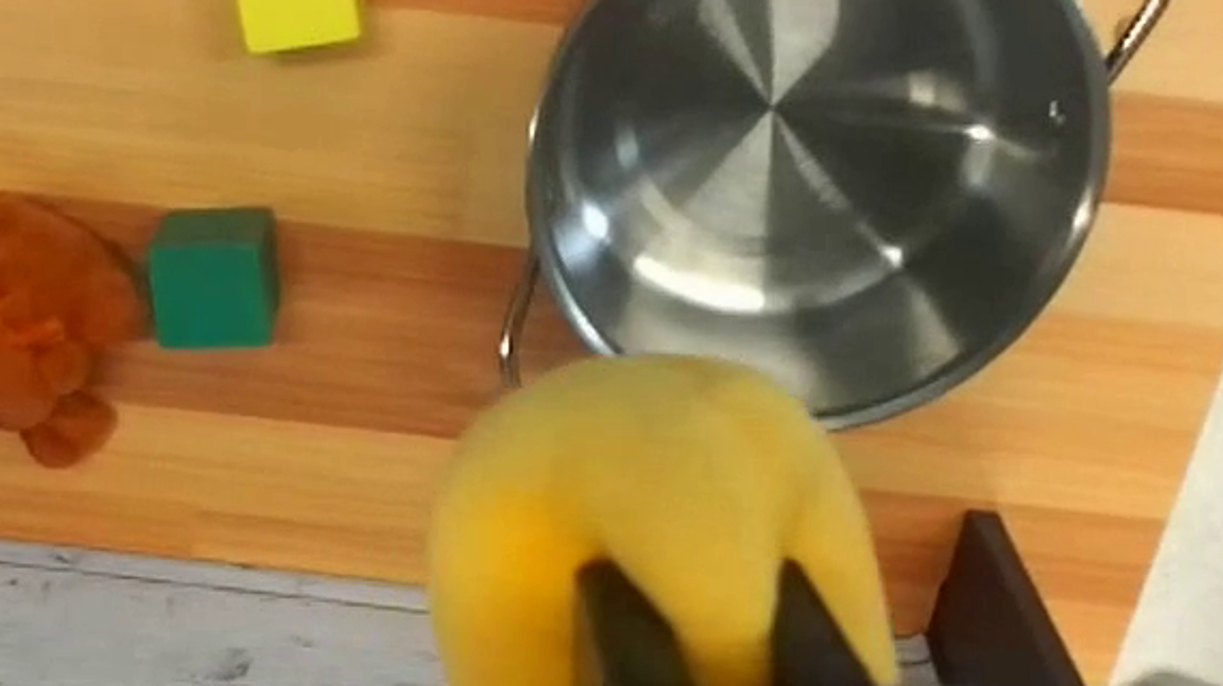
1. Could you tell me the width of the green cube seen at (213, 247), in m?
The estimated width of the green cube seen at (213, 247) is 0.033 meters.
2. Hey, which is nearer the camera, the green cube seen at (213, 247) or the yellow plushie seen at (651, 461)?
Checking the green cube seen at (213, 247) against the yellow plushie seen at (651, 461), the one with less depth is the yellow plushie.
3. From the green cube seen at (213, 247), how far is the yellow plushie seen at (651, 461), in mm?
Measured point to point, the green cube seen at (213, 247) and the yellow plushie seen at (651, 461) are 262 millimeters apart.
